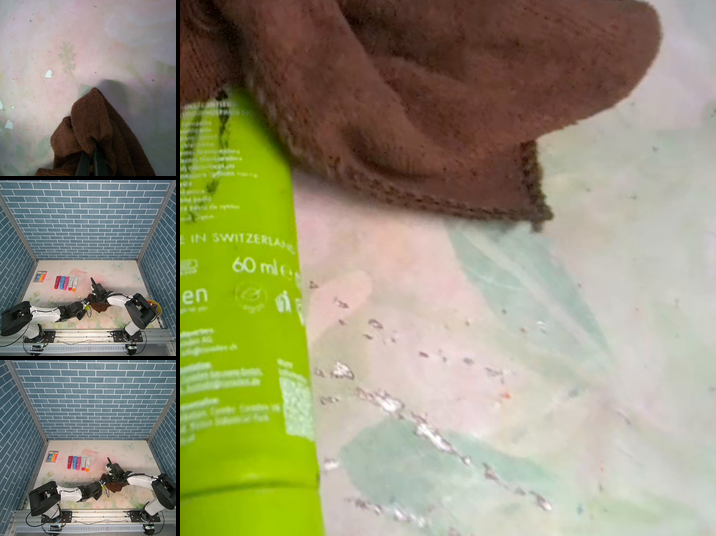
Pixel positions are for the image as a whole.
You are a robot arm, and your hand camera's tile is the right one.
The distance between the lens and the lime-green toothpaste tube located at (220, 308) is 8.7 cm.
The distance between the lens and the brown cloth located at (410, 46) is 13.3 cm.
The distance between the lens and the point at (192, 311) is 8.6 cm.
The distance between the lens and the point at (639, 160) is 17.2 cm.
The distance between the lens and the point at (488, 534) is 12.7 cm.
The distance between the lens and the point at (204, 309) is 8.6 cm.
